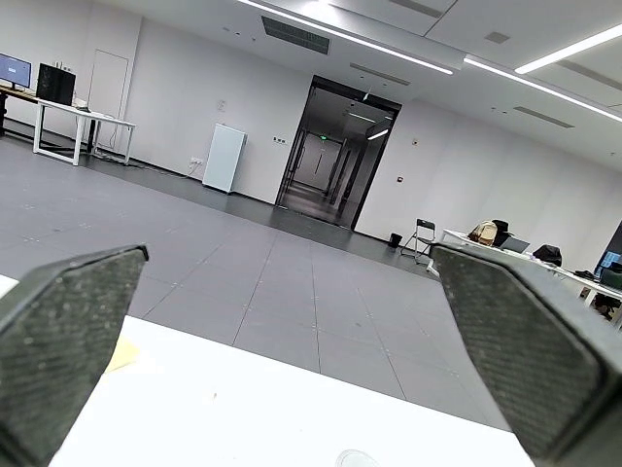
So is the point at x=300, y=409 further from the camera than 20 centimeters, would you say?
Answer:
yes
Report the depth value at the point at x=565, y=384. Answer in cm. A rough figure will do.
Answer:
The camera is 6 centimeters from the point at x=565, y=384.
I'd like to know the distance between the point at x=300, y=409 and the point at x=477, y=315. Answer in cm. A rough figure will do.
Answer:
Somewhere around 35 centimeters.
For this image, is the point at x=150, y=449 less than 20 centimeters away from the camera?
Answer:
no
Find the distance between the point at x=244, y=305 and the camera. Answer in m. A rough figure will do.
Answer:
The depth is 1.75 meters.
